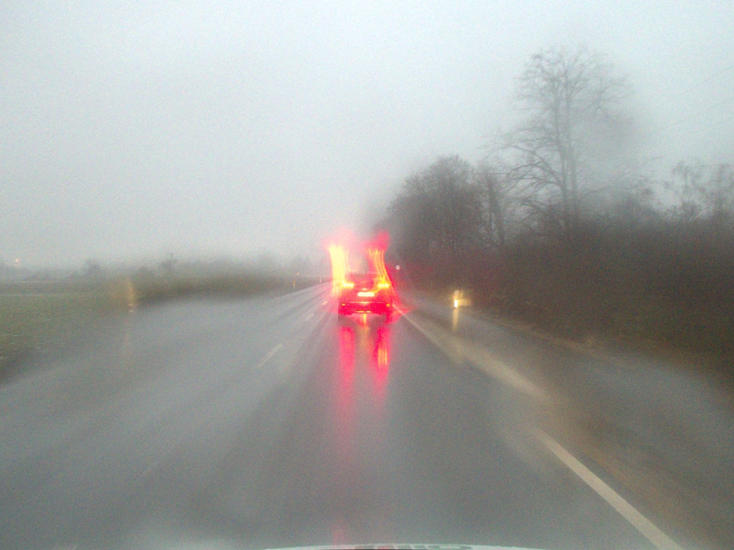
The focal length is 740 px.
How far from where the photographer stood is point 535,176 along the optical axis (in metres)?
38.7

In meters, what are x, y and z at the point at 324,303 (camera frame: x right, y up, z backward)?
(-1.29, -0.83, -22.60)

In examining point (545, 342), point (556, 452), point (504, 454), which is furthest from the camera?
point (545, 342)

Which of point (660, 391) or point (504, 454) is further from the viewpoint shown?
point (660, 391)

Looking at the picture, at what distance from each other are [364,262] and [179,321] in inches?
286

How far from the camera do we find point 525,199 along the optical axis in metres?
37.0

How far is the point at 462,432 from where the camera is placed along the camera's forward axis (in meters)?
7.22

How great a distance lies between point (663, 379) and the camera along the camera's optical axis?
40.9 ft

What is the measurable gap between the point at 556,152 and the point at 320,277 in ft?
54.5

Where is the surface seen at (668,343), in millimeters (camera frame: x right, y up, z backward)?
(6243, -1360, -15271)

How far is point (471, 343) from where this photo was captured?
57.9 ft

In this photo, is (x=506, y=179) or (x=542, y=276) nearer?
(x=542, y=276)

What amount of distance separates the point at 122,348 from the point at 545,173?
88.6ft

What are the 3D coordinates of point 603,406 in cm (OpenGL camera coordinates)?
(310, -164, -968)

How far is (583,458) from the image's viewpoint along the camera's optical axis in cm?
625

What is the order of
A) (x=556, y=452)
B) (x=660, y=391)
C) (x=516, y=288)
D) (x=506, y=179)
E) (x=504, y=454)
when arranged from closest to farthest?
(x=504, y=454) → (x=556, y=452) → (x=660, y=391) → (x=516, y=288) → (x=506, y=179)

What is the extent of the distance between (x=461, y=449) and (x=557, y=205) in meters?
18.4

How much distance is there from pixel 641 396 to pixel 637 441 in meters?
3.30

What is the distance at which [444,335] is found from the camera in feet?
61.4

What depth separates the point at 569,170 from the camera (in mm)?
39732

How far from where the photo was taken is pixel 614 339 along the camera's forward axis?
60.5ft

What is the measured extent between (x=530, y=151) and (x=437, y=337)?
23.7 metres
